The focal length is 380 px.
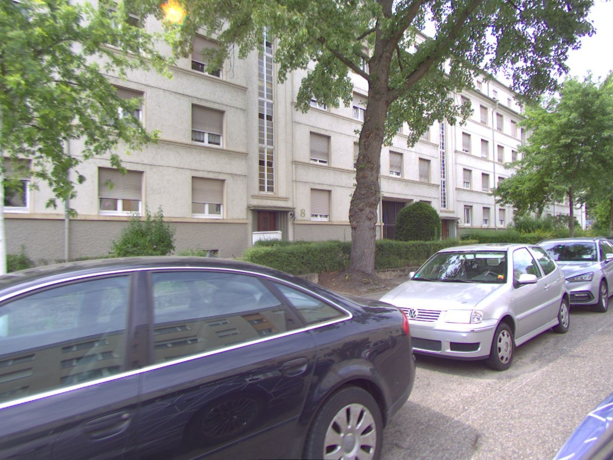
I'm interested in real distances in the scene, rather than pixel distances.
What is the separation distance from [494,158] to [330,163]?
21673 mm

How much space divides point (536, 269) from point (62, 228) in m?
13.5

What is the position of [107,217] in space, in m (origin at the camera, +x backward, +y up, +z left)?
(-13.48, 0.43, 7.18)

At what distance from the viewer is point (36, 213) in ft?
39.6

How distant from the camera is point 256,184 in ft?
59.7

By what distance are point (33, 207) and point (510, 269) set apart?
1355cm

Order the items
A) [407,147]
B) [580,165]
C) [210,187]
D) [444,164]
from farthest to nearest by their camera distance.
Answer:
[444,164] > [407,147] > [580,165] > [210,187]

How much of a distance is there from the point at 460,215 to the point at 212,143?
22117mm

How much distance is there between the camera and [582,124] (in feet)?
70.1

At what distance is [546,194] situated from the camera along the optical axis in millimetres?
24213

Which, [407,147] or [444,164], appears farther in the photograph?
[444,164]

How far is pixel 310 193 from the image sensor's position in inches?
798

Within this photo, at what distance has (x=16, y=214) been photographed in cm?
1170

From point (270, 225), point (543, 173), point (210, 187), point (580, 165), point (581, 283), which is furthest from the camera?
point (543, 173)

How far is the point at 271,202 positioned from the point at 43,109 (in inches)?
543

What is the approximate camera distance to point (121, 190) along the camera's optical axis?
553 inches

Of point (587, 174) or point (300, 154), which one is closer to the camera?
point (300, 154)

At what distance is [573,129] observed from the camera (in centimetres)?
2062

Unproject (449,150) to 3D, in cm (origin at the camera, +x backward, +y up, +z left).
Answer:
(-3102, 621, -1149)

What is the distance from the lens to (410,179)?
26491 mm

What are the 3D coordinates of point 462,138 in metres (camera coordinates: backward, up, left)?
(-31.82, 7.28, -12.86)

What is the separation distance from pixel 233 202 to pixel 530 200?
18.8 metres

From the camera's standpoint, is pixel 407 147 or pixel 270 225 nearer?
pixel 270 225
